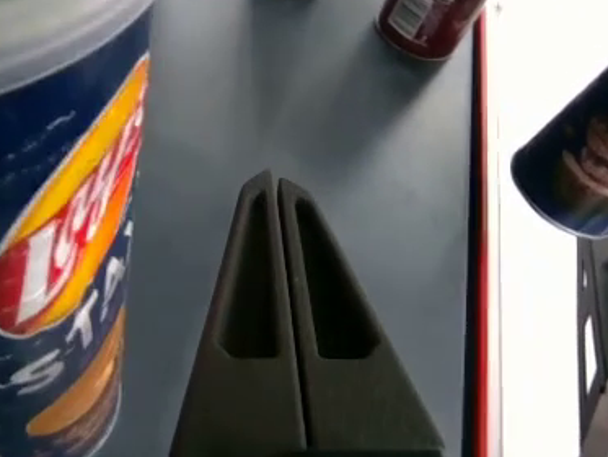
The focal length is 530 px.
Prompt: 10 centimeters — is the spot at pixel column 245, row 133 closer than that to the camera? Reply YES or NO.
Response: NO

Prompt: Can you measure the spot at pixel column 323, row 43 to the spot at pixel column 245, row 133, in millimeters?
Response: Just about 115 millimeters.

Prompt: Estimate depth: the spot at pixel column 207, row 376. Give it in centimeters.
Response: Maybe 7.1 centimeters.

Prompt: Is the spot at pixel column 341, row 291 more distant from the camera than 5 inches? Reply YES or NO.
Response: NO

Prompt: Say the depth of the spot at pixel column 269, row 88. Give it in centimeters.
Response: I'd estimate 35.0 centimeters.

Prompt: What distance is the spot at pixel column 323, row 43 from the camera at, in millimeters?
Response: That's 391 millimeters.

